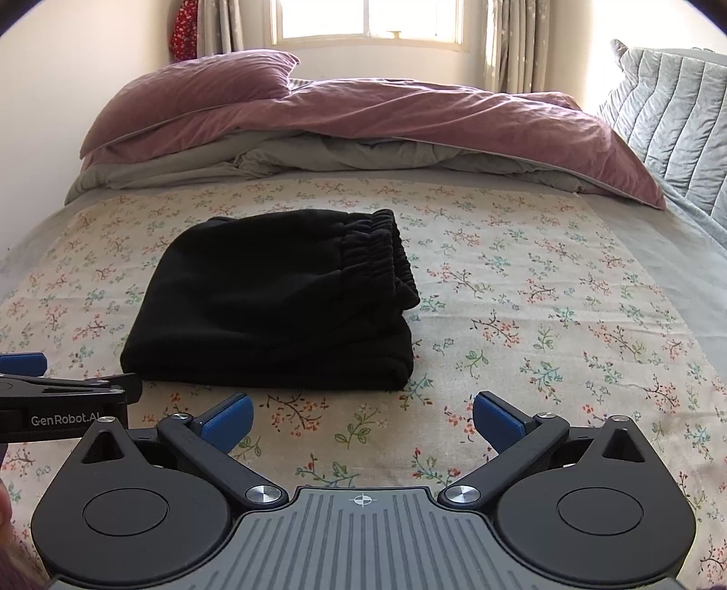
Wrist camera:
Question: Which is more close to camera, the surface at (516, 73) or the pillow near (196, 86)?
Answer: the pillow near (196, 86)

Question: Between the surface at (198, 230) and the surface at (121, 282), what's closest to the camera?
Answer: the surface at (198, 230)

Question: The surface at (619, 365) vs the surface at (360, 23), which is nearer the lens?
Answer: the surface at (619, 365)

